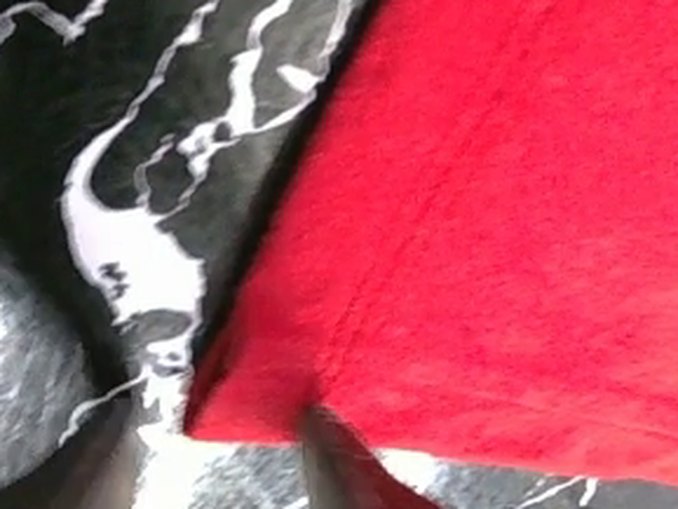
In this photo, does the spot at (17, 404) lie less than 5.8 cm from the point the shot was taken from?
No.
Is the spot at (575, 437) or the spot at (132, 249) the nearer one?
The spot at (132, 249).
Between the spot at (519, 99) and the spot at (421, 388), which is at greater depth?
The spot at (421, 388).
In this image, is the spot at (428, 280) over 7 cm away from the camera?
Yes.
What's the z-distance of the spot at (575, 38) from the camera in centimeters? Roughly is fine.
Around 12 cm.
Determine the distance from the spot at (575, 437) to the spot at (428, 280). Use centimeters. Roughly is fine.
Around 6 cm.
